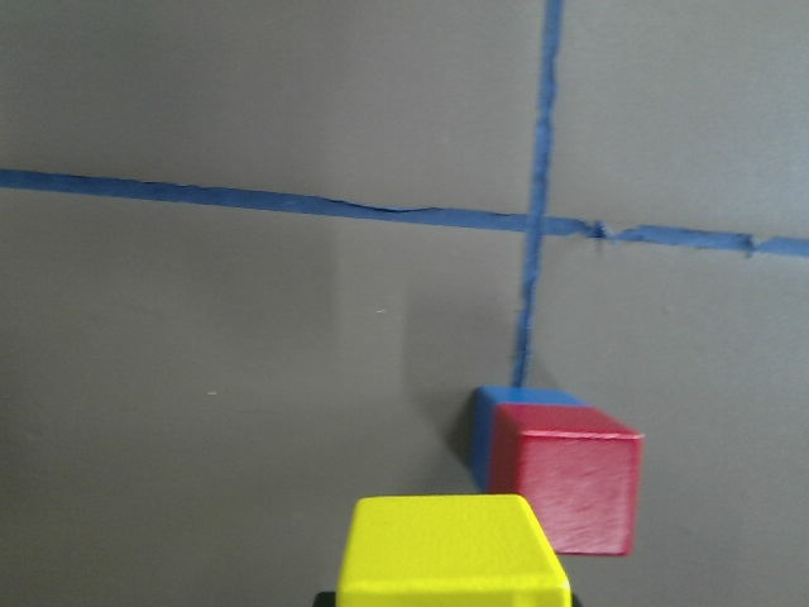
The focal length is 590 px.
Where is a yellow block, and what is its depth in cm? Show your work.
Pixel: (434, 550)
Edges: (345, 550), (551, 550)
Size in the image = 551 - 345 = 206 px
Real size ≈ 4.8 cm
Distance = focal length × real size / size in the image = 590 × 4.8 / 206 = 13.7 cm
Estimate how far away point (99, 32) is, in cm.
30.5
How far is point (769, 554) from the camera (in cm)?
33.9
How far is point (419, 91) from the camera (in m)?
0.32
